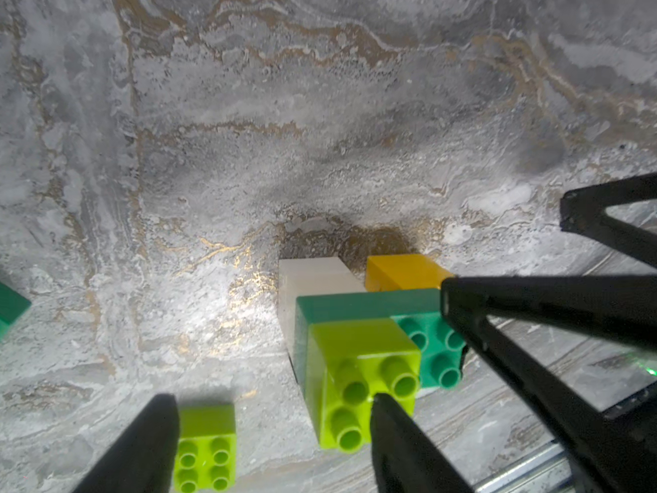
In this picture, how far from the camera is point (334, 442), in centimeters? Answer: 11.2 cm
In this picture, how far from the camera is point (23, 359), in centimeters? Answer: 14.5 cm
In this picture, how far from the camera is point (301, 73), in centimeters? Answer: 14.6 cm
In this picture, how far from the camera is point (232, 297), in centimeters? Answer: 16.9 cm
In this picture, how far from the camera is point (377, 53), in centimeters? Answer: 15.4 cm
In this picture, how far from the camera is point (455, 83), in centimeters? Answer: 17.1 cm
